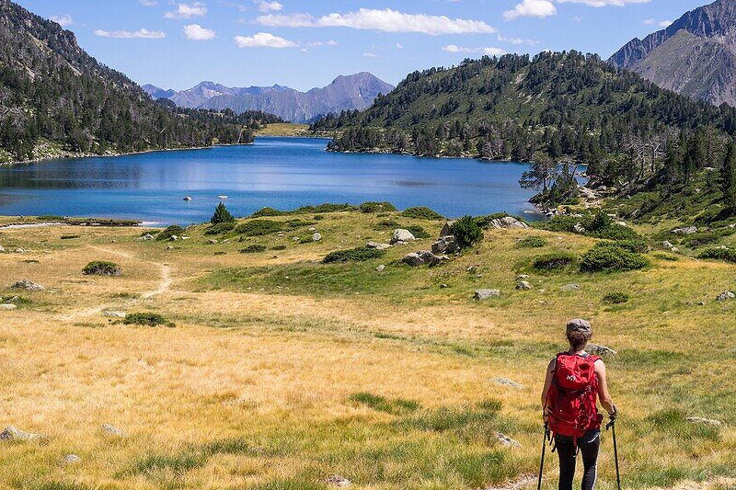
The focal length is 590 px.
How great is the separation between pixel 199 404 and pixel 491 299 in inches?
1096

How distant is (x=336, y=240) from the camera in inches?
2883

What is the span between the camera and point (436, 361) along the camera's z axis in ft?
83.4

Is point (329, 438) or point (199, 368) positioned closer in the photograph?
point (329, 438)

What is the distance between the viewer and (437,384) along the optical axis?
2074 centimetres

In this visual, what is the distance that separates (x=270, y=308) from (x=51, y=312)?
14.0m

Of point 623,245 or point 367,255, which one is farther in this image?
point 367,255

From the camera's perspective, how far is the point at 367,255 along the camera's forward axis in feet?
195

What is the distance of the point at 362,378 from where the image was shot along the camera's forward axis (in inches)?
849

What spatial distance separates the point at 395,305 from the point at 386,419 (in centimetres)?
2777

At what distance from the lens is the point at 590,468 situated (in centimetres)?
850

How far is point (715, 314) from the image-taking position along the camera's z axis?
3014 centimetres

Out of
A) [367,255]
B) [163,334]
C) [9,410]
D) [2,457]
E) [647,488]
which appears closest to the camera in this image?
[647,488]

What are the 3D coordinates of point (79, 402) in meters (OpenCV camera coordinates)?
(-8.31, 4.56, 17.84)

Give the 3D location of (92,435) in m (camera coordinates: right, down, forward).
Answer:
(-6.54, 4.55, 14.68)

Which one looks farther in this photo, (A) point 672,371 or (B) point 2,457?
(A) point 672,371

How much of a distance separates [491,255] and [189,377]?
1391 inches

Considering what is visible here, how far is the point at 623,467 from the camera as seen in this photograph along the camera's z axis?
1168 cm

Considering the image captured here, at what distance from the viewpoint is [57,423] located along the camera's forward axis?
15685mm

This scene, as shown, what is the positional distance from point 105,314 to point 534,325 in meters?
26.5

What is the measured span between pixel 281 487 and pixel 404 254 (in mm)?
48023

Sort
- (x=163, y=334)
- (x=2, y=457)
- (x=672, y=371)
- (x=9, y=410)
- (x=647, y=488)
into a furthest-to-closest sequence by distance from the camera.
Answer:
(x=163, y=334) → (x=672, y=371) → (x=9, y=410) → (x=2, y=457) → (x=647, y=488)

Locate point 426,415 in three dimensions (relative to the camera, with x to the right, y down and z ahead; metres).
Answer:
(1.68, 4.85, 16.82)
